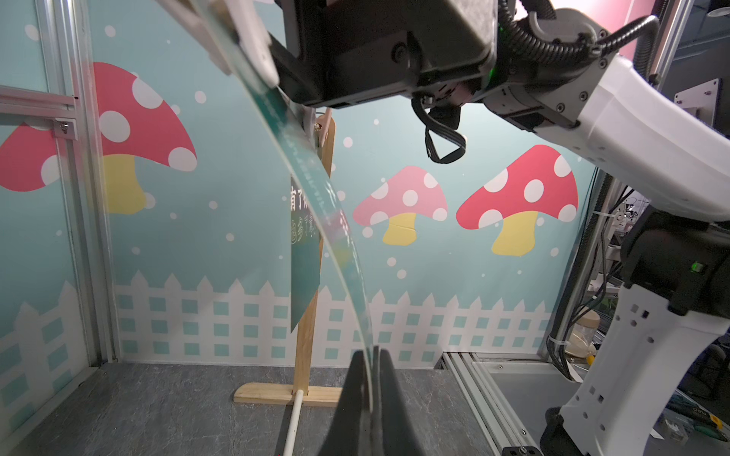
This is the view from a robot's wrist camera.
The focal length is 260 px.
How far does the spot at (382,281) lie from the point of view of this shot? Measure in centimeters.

56.1

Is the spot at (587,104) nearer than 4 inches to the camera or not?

No

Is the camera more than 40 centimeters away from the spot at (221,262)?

Yes

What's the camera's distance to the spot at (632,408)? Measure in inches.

10.8

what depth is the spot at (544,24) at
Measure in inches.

6.6

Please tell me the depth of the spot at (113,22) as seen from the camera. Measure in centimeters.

38.9

